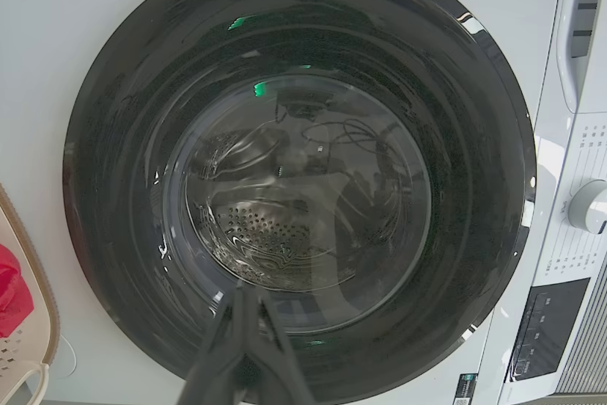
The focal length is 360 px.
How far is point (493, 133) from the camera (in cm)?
28.0
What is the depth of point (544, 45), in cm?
28.4
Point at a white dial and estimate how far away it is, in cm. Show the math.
Position in the image: (597, 206)
Edge pixels: (588, 231), (606, 182)
Span in the image = sqrt((606 - 588)^2 + (231 - 182)^2) = 52 px
Actual span ≈ 4.8 cm
Depth = focal length * actual span / span in the image = 360 * 4.8 / 52 = 33.2 cm
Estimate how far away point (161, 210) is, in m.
0.384
